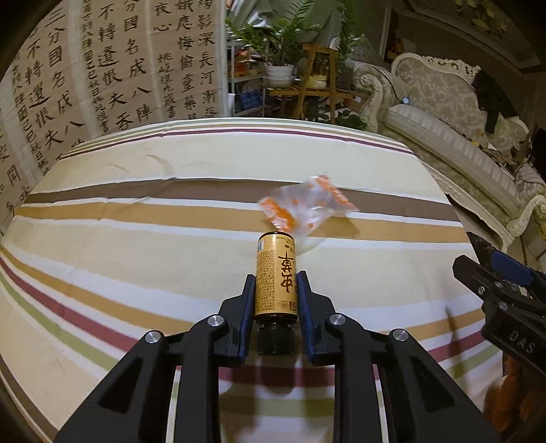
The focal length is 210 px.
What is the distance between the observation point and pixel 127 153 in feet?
0.80

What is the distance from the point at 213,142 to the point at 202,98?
753mm

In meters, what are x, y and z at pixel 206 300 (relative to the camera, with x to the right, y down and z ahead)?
(-0.044, 0.046, 0.125)

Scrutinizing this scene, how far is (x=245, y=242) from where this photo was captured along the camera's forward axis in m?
0.15

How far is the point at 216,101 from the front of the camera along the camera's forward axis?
831 mm

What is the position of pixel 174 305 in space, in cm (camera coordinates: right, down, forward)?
(-6.7, 5.0, 12.0)

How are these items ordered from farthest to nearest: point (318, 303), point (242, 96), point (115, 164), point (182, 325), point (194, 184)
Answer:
point (242, 96), point (115, 164), point (194, 184), point (182, 325), point (318, 303)

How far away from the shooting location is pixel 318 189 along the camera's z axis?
0.554 feet

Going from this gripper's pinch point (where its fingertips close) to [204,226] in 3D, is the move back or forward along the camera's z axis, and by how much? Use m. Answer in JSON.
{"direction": "forward", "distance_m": 0.031}

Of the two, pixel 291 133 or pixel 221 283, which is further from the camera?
pixel 291 133

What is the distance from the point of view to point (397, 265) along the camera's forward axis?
14.6 cm

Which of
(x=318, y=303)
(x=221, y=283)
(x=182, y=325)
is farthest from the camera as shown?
(x=221, y=283)

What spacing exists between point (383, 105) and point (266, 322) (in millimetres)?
1619

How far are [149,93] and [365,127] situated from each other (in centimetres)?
142.0

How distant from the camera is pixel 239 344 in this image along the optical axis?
6.9cm

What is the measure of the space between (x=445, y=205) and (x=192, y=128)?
38.2cm

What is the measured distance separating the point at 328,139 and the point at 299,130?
4.6 cm

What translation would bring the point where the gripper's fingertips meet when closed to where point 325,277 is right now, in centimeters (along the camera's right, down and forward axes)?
(3.4, -0.1, 0.9)

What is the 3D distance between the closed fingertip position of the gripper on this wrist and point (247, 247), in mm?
36

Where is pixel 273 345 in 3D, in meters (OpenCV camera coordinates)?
(-0.001, 0.056, 0.090)

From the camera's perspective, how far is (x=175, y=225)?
162 millimetres

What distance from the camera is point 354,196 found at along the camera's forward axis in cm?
19.6

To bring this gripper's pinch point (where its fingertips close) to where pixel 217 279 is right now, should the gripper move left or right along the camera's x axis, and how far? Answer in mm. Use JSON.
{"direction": "left", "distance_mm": 39}

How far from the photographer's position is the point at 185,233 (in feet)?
0.51

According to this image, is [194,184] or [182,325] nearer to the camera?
[182,325]

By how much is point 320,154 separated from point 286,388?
241 mm

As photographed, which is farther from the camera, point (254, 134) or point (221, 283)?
point (254, 134)
